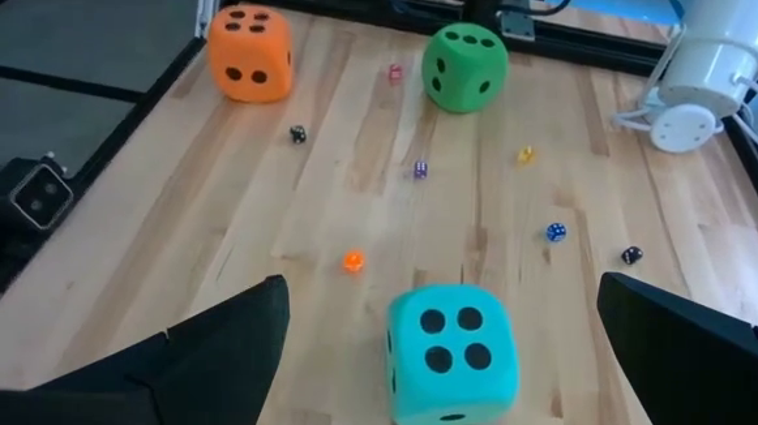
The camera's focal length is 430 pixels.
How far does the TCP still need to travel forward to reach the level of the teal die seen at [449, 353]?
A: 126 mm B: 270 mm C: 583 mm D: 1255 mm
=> A
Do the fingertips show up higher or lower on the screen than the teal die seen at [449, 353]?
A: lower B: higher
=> B
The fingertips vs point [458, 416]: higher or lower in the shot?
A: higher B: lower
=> A
